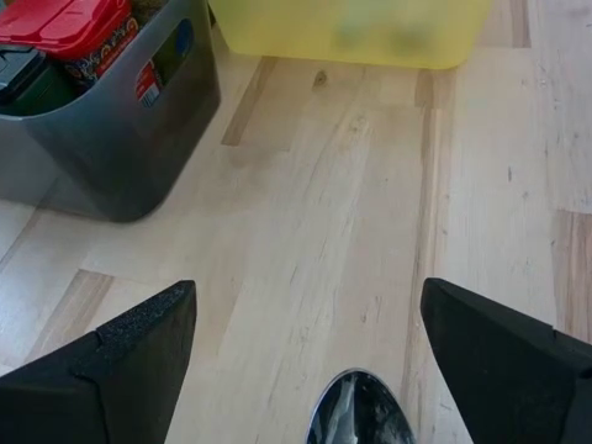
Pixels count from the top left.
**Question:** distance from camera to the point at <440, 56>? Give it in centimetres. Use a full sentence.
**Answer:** From the viewpoint of this photo, the point at <440, 56> is 25.7 cm away.

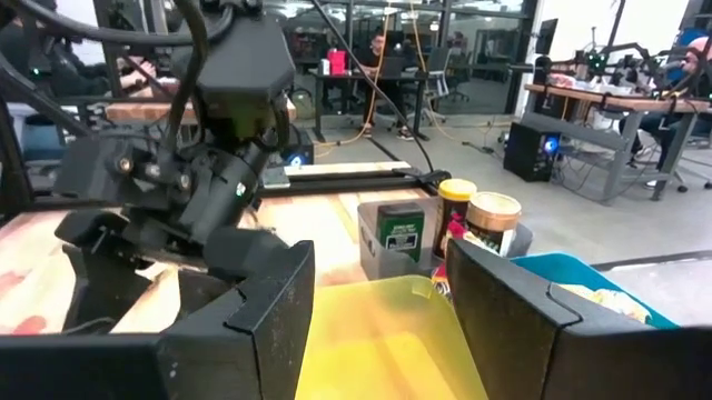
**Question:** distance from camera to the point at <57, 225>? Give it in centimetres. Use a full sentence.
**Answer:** From the viewpoint of this photo, the point at <57, 225> is 58.1 cm away.

